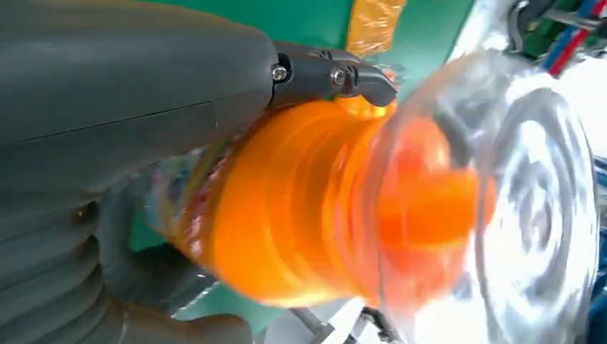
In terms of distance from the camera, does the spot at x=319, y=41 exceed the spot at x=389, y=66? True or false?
False.
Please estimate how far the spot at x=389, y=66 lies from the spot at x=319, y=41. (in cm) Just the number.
18.5
